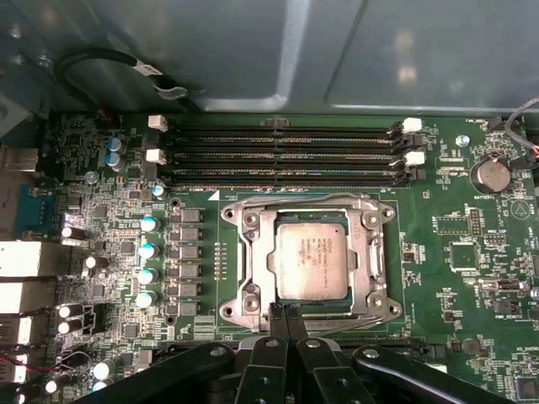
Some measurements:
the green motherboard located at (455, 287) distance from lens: 19.6 centimeters.
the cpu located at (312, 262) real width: 4.1 centimeters.
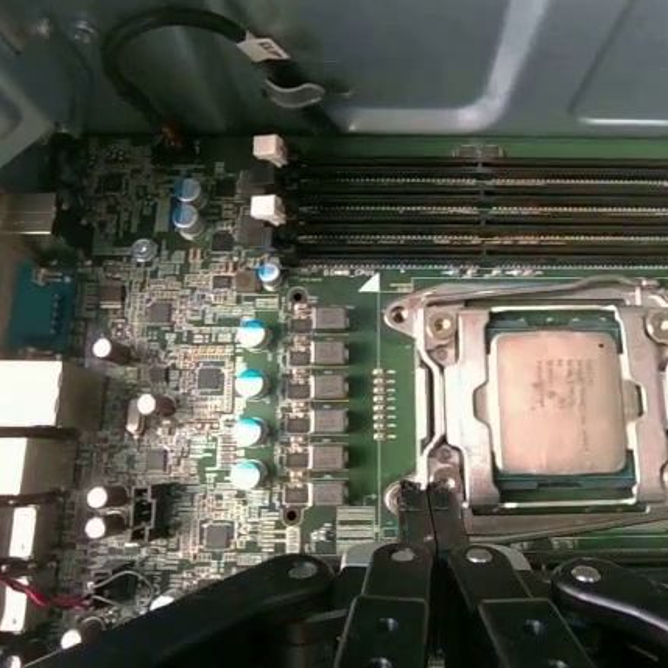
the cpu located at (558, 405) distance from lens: 18.5 centimeters.
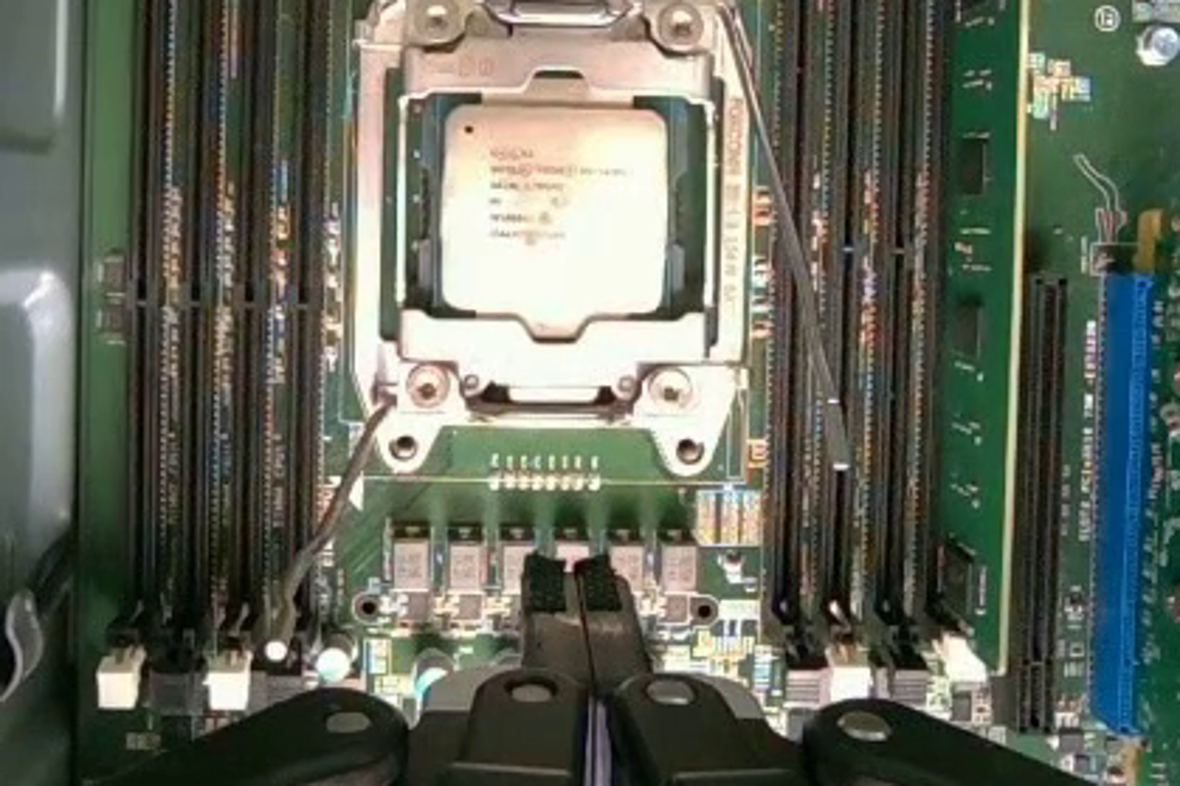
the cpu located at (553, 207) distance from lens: 21.1 centimeters.
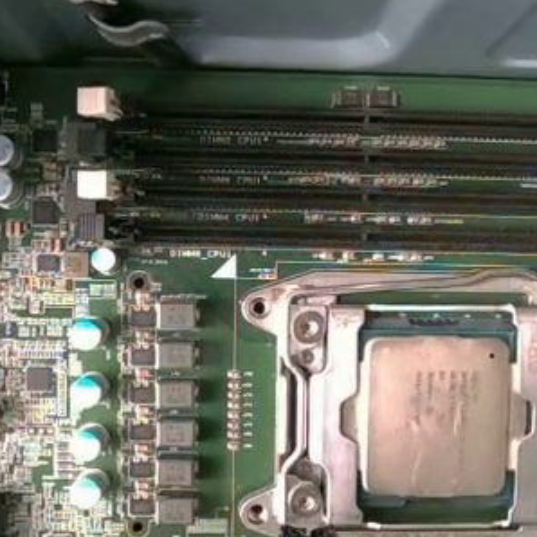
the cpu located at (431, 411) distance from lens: 19.0 centimeters.
